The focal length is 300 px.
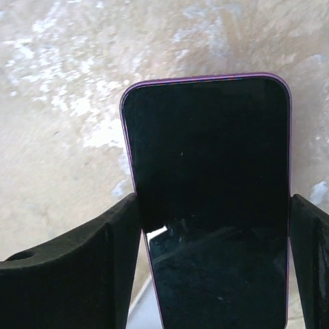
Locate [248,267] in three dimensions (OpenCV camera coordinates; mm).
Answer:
(42, 51, 142)

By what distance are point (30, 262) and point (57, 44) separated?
5.17 inches

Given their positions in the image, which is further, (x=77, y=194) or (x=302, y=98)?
(x=77, y=194)

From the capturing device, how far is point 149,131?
129 millimetres

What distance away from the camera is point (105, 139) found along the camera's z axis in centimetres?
18.5

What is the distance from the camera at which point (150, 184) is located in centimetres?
13.7

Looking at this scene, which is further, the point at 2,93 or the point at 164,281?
the point at 2,93

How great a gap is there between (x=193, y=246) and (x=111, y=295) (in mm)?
51

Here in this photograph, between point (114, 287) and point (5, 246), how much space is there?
17.9 centimetres

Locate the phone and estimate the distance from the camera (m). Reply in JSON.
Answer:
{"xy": [208, 158], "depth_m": 0.128}

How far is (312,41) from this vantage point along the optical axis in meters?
0.130

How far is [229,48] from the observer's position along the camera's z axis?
0.143 meters

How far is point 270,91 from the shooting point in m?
0.113

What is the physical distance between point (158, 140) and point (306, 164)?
0.278ft

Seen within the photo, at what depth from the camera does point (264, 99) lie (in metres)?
0.115

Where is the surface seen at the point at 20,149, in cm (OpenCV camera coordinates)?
(-8.9, -0.9, 20.6)

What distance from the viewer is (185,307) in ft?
0.518

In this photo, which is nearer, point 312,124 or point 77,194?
point 312,124
